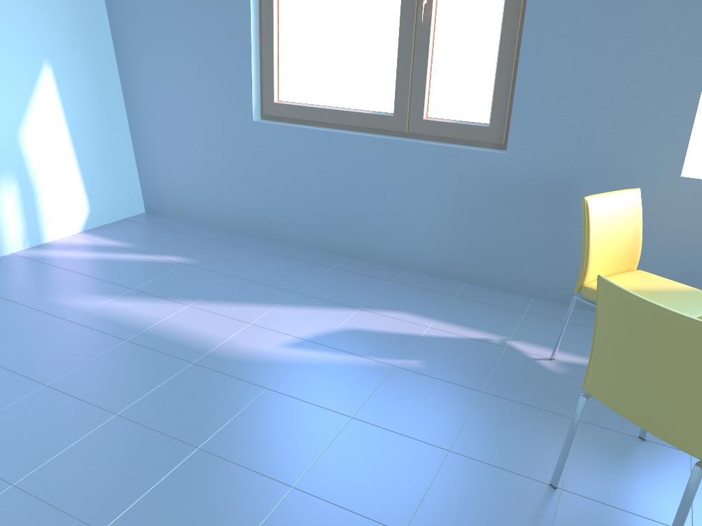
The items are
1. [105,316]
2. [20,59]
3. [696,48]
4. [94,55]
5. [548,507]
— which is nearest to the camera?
[548,507]

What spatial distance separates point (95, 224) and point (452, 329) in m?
2.39

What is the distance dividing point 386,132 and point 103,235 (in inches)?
72.3

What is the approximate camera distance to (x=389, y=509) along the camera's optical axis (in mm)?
1726

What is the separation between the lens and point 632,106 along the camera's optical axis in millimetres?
2622

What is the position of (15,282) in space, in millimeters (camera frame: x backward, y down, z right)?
(-3031, 97, -1673)

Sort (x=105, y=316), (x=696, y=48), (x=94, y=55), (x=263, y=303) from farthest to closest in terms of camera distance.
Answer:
(x=94, y=55), (x=263, y=303), (x=105, y=316), (x=696, y=48)

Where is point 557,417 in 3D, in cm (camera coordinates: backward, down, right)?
(-216, 55, 74)

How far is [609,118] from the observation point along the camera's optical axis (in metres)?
2.68

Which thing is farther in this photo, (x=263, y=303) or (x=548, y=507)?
(x=263, y=303)

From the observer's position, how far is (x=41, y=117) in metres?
3.42

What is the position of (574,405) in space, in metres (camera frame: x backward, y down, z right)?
(-2.24, 0.53, 0.82)

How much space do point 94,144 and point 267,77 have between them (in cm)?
119

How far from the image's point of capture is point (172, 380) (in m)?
2.28

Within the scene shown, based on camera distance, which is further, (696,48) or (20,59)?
(20,59)

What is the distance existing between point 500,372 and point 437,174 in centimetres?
114

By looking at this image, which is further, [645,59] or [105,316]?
[105,316]

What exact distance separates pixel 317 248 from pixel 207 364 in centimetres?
136

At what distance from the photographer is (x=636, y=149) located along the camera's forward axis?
8.75 feet

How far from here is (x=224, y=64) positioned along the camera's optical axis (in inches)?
137

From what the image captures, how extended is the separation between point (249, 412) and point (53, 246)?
2.03 meters

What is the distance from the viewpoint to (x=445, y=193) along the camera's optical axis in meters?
3.14

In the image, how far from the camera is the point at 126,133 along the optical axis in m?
3.97
